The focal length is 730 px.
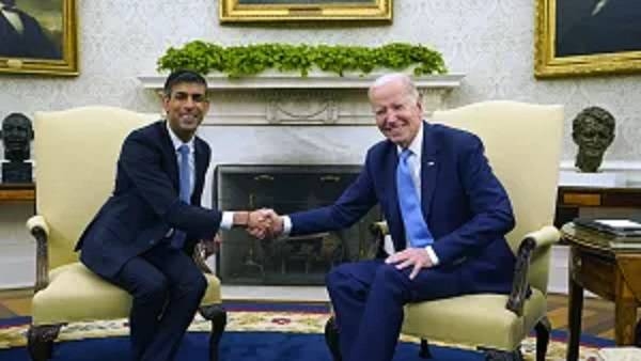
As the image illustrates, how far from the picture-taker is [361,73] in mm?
4922

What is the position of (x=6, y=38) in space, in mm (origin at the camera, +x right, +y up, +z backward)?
(-2210, 998, -5141)

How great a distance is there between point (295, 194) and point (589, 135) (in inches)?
80.4

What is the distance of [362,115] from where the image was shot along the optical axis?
512 centimetres

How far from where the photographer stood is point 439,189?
2.71 metres

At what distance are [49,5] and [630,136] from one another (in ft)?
13.6

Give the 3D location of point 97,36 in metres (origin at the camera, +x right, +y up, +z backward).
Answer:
(-1.65, 1.07, -5.41)

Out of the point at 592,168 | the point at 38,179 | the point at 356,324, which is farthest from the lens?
the point at 592,168

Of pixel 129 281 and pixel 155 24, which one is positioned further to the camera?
pixel 155 24

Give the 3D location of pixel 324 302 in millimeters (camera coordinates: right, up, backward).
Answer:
(25, -825, -4918)

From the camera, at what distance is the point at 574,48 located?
492cm

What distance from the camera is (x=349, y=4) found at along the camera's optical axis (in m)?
5.24

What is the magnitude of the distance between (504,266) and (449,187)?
373 mm

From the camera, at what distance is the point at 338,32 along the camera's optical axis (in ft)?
17.5

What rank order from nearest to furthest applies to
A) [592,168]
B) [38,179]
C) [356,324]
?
[356,324], [38,179], [592,168]

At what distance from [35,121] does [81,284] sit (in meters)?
0.94

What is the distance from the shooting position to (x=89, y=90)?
5438 mm

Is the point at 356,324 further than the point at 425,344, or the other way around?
the point at 425,344

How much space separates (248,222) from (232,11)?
2635mm

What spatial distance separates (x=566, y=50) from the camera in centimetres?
495

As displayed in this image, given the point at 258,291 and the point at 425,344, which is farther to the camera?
the point at 258,291

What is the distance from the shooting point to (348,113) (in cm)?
513

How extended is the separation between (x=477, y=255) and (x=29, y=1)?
3955 millimetres
